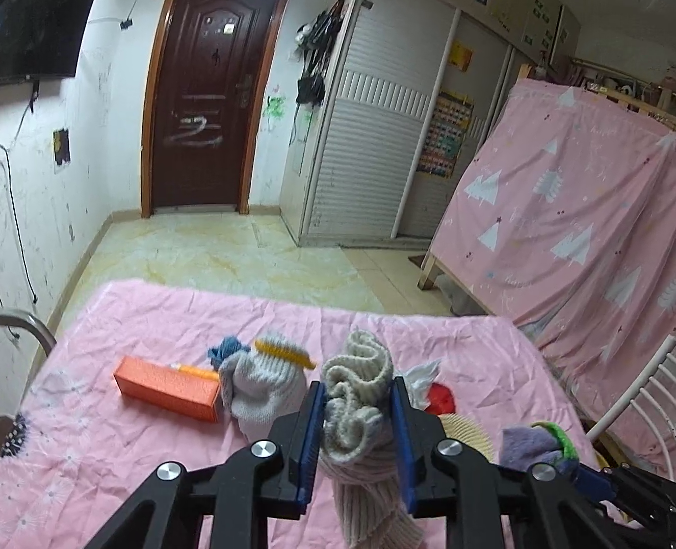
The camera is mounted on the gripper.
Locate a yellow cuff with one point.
(x=284, y=352)

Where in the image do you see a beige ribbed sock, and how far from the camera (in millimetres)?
(x=355, y=424), 93 mm

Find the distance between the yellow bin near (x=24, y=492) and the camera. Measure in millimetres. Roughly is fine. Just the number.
Not in this picture

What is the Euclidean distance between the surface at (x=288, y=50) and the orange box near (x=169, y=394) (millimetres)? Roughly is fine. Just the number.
2446

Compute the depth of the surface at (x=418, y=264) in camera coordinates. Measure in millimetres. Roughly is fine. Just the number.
2282

